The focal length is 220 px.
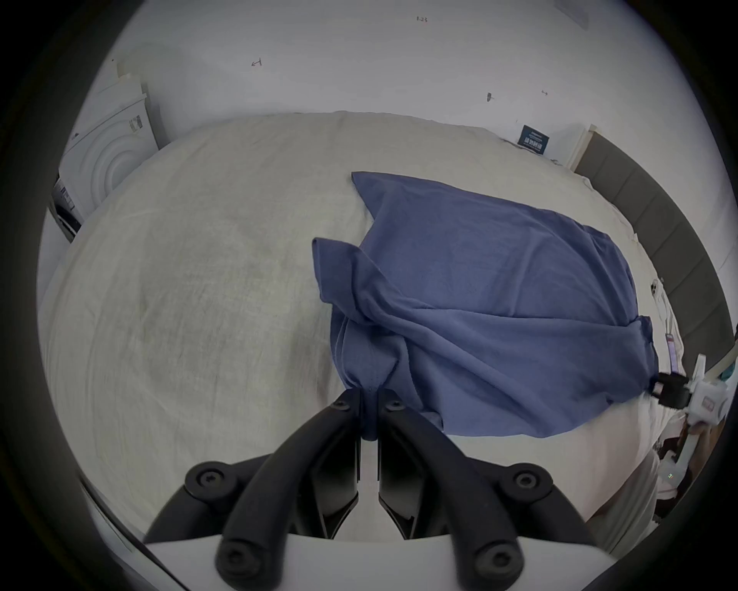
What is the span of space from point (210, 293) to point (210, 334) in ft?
0.150

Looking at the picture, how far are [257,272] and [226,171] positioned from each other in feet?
0.928

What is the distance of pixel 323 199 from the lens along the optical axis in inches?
10.29

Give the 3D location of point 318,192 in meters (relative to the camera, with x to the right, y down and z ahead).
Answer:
(-0.070, -0.142, 0.270)

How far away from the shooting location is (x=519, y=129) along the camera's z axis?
671 millimetres

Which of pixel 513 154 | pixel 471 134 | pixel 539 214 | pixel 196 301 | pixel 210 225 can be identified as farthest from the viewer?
pixel 471 134

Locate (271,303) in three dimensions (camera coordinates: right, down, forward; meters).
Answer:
(-0.088, 0.006, 0.183)

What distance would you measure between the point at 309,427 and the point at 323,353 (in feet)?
0.309

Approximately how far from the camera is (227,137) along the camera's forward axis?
1.469 ft

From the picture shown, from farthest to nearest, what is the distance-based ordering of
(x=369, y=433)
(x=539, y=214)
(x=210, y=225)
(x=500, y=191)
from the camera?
(x=500, y=191), (x=539, y=214), (x=210, y=225), (x=369, y=433)

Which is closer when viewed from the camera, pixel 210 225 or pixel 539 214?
pixel 210 225

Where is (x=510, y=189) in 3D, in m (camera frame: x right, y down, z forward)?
(0.285, -0.217, 0.350)

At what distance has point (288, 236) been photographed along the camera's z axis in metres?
0.225

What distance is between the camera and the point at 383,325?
15.1 cm

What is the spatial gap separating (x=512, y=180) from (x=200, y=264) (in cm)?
59.6

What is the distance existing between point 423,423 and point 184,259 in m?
0.290

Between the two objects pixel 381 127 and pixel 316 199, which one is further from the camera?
pixel 381 127

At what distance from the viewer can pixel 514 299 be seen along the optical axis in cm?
19.7

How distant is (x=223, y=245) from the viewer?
213 millimetres

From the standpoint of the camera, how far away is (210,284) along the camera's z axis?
0.186m

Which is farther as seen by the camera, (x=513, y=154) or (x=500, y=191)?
(x=513, y=154)

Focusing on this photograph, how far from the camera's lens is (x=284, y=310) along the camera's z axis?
0.180m

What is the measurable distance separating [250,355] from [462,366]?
6.69 inches
